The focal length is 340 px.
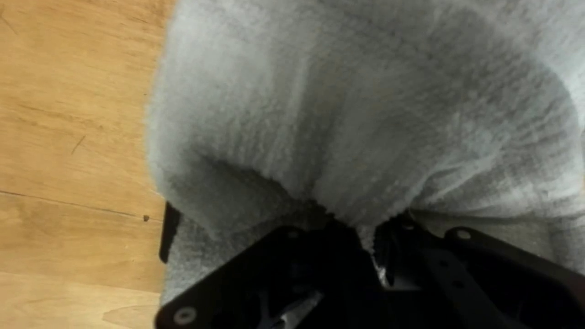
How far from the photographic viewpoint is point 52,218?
0.882ft

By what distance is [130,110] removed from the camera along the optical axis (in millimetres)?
242

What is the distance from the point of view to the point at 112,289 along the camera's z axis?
303 millimetres

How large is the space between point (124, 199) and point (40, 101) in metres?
0.09

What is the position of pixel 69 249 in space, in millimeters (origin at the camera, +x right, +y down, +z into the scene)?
(-189, 70, 282)

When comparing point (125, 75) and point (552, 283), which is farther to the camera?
point (125, 75)

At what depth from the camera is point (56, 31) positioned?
0.22 meters

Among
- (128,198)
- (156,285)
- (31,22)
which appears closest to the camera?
(31,22)

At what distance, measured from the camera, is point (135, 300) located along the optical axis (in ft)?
1.02

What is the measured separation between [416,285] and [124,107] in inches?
8.91

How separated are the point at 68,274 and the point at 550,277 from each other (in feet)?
1.11

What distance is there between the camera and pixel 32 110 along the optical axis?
0.23 m

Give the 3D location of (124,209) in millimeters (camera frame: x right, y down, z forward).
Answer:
(-138, 35, 273)

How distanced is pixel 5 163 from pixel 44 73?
0.08 metres

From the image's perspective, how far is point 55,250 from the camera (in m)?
0.28

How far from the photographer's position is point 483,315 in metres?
0.07

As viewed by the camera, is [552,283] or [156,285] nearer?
[552,283]

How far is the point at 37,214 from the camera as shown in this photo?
0.872 ft

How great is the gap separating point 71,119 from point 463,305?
265mm

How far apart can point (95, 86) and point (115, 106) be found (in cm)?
1.8

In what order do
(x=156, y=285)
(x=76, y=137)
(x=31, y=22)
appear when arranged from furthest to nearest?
(x=156, y=285) → (x=76, y=137) → (x=31, y=22)

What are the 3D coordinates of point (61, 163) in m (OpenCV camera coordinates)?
(-0.175, -0.002, 0.252)

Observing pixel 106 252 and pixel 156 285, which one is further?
pixel 156 285
